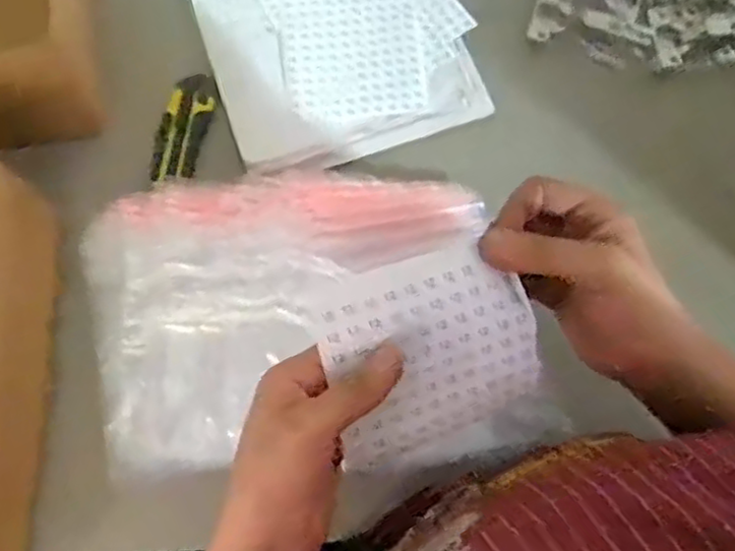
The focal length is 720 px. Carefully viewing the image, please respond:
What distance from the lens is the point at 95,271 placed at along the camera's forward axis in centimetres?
58.1

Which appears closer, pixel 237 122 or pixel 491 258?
pixel 491 258

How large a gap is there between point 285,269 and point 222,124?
14.7 cm

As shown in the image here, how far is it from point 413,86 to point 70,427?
41.0 centimetres

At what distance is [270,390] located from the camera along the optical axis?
0.376 m

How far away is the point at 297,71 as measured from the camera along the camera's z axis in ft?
2.152

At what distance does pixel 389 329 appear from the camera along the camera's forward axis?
1.296ft

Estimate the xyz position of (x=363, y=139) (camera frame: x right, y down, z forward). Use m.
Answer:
(-0.004, -0.122, 0.652)

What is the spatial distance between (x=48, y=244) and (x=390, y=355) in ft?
1.099

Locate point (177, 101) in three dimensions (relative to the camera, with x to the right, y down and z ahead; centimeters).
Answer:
(-16.8, -15.4, 63.5)

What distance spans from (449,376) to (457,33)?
378mm

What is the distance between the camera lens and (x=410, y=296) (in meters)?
0.392

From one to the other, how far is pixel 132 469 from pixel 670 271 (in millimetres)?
531

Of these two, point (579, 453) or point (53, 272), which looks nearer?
point (579, 453)

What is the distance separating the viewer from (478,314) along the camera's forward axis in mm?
405

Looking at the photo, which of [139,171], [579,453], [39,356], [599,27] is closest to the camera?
[579,453]

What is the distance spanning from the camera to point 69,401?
57.2 cm

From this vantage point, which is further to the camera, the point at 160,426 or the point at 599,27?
the point at 599,27

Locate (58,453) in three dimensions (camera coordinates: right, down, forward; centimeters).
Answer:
(-24.3, 14.0, 56.3)

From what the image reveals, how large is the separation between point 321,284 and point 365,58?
214 mm

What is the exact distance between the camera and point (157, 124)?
0.631 m

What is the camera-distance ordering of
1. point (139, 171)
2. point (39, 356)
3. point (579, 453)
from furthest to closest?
1. point (139, 171)
2. point (39, 356)
3. point (579, 453)

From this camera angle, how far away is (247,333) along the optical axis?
594mm
